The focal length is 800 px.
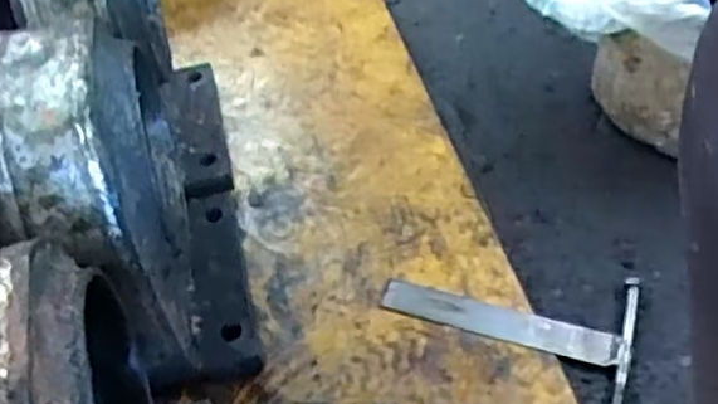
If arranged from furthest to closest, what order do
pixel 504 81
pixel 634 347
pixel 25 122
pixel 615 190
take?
pixel 504 81, pixel 615 190, pixel 634 347, pixel 25 122

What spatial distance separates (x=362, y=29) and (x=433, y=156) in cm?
27.2

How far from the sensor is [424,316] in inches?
30.39

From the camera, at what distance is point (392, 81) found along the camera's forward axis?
3.331 feet

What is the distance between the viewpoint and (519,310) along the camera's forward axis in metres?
0.771

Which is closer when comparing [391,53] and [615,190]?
[615,190]

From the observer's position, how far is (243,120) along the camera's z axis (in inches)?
38.93

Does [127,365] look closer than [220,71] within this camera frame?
Yes

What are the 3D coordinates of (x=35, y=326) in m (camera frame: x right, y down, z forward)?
(-0.171, 0.066, 0.427)

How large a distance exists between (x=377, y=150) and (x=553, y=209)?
8.33 inches

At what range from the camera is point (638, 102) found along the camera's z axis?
900mm

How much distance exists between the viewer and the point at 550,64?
1.021 meters

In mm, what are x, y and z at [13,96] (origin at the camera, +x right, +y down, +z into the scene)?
(-239, -73, 554)

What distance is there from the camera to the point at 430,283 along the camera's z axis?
0.796 metres

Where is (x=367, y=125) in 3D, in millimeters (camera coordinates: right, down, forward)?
(11, -92, 962)

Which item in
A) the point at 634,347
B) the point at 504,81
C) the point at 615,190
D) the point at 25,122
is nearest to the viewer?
the point at 25,122

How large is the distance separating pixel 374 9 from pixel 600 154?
0.399 m

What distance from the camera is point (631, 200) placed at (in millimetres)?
856

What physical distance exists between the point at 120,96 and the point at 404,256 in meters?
0.358

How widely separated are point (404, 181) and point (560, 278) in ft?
0.673

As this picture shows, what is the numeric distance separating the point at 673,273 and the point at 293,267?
0.378m

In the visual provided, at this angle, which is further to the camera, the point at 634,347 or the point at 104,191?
the point at 634,347

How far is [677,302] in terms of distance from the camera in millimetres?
778
